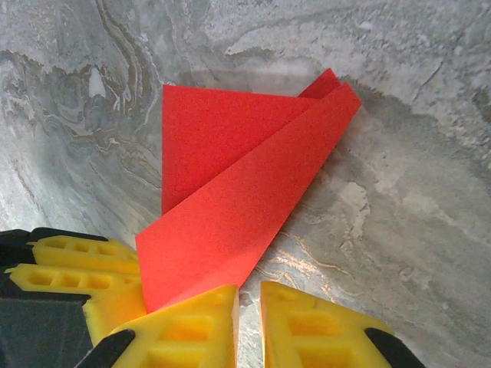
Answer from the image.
Relative to the jaws and in their own frame, the paper plane seen at column 230, row 192 is one centimetre left, two centimetres up and three centimetres forward.
